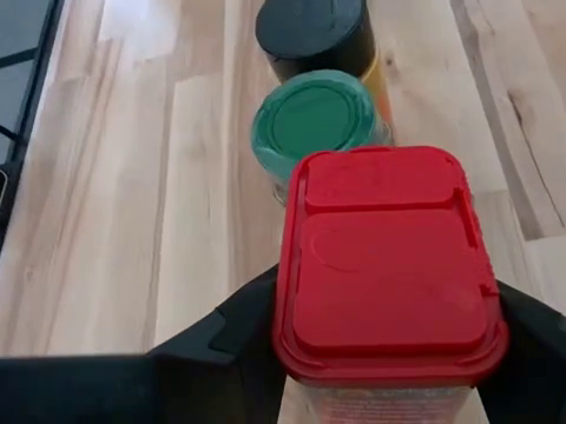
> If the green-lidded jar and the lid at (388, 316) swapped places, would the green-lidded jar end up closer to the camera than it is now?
yes
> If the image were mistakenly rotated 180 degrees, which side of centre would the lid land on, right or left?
left
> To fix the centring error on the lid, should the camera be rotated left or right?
right
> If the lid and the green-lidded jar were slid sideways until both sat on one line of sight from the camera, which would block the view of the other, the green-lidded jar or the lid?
the lid
